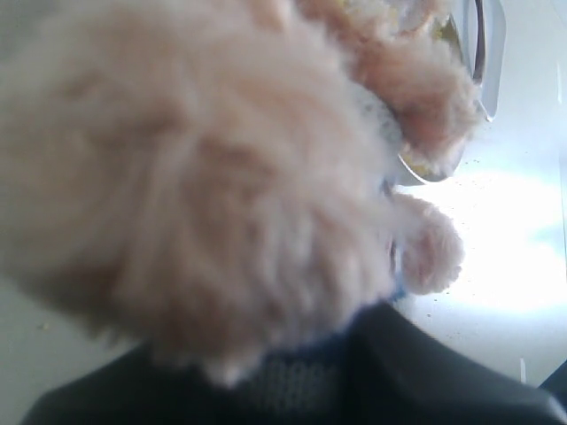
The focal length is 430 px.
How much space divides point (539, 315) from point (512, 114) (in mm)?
291

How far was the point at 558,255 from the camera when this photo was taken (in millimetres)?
743

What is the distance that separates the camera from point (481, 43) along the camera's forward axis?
0.565m

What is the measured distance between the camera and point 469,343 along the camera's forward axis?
1.476 feet

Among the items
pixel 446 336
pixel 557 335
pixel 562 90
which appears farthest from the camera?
pixel 562 90

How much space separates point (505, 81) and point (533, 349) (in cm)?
37.2

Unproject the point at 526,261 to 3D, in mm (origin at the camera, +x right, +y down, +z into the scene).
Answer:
(339, 95, 610)

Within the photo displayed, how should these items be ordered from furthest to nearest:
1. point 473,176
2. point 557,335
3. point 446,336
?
point 557,335 → point 473,176 → point 446,336

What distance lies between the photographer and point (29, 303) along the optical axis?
162 mm

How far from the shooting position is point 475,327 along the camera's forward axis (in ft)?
1.519

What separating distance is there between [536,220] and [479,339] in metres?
0.289

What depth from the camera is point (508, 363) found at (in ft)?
1.711

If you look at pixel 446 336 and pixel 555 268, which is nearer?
pixel 446 336

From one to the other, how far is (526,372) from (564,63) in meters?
0.698

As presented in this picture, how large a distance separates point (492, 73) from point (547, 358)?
41.5 cm

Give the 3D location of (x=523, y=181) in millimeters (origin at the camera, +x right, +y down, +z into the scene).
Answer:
(349, -16, 638)

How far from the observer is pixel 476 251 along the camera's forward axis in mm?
485

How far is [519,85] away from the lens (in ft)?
2.210

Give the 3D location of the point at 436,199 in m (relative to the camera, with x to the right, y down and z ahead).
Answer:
(0.151, 0.007, 0.427)

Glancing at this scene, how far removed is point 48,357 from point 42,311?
0.69 inches

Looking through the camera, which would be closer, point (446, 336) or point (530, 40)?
point (446, 336)

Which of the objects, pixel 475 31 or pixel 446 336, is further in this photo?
pixel 475 31

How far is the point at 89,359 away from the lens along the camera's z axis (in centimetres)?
17.6
